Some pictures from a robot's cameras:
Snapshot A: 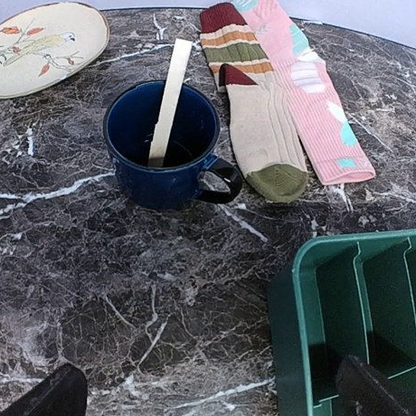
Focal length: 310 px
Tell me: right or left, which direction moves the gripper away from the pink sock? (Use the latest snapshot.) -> left
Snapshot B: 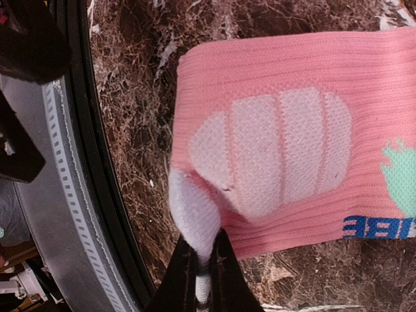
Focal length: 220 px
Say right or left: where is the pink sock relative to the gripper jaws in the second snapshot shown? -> right
